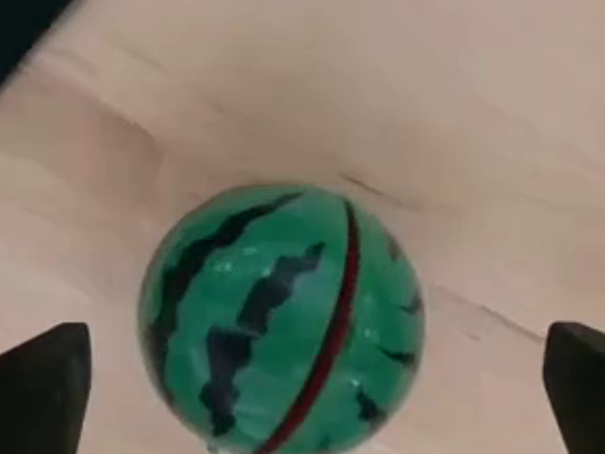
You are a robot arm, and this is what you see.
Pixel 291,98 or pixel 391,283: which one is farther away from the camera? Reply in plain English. Given pixel 291,98 and pixel 391,283, the farther one from the lens is pixel 291,98.
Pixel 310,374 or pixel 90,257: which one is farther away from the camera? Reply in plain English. Given pixel 310,374 and pixel 90,257, the farther one from the lens is pixel 90,257.
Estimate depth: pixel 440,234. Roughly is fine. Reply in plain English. The camera is separated from pixel 440,234 by 181 mm.
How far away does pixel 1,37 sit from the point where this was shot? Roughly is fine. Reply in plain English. From where the picture was taken, pixel 1,37 is about 165 mm away.
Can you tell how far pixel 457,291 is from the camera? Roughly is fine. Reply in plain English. Pixel 457,291 has a depth from the camera of 185 mm.
